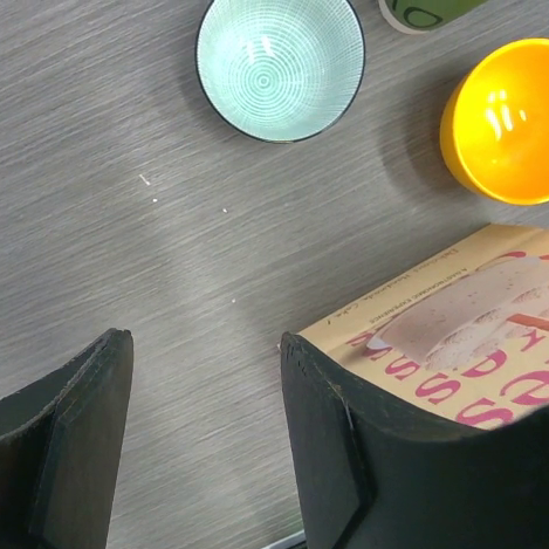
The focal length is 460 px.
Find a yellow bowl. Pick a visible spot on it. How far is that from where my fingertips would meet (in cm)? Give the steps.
Where the fingertips would meet: at (204, 339), depth: about 14.9 cm
Yellow bowl: at (514, 125), depth: about 35.1 cm
Ahead = object depth - fingertip depth = 35.1 - 14.9 = 20.2 cm
Right of the fingertips: about 23.4 cm
Down from the fingertips: about -14.0 cm
Total distance = sqrt(ahead^2 + right^2 + down^2) = sqrt(20.2^2 + 23.4^2 + (-14.0)^2) = 33.9 cm
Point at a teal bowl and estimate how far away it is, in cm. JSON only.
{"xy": [280, 63], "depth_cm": 34.3}
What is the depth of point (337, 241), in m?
0.377
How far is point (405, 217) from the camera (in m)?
0.377
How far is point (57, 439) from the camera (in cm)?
7.8
